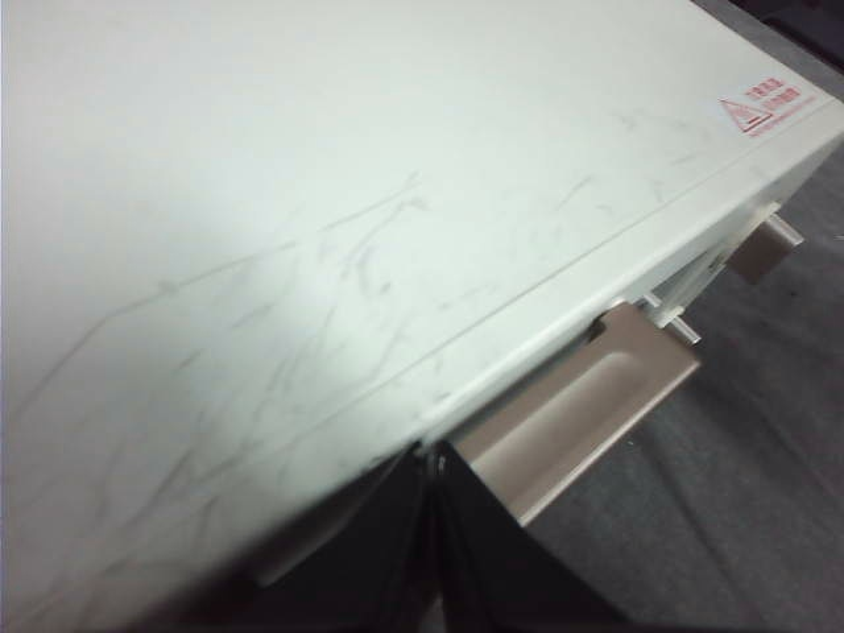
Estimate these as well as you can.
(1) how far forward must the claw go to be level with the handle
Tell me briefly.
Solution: Roughly 0.015 meters.
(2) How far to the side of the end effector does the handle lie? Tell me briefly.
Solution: Something like 0.036 meters right.
